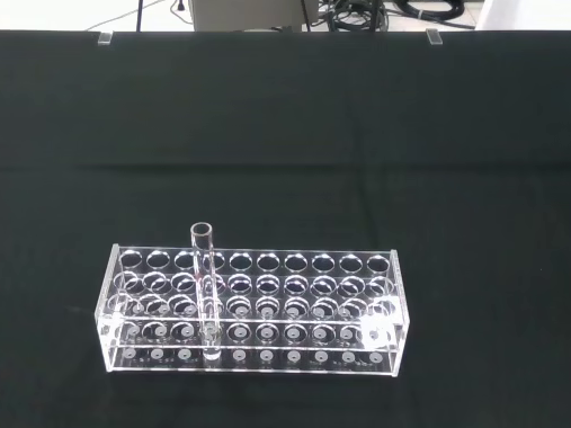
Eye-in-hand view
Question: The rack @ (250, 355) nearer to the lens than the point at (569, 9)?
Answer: Yes.

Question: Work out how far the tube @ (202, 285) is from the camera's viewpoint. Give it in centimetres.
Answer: 53.9

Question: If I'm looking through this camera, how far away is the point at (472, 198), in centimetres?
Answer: 77.9

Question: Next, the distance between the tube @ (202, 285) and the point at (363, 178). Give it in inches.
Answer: 12.5

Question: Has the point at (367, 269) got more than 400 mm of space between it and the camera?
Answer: Yes.

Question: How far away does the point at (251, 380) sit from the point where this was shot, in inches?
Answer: 23.2

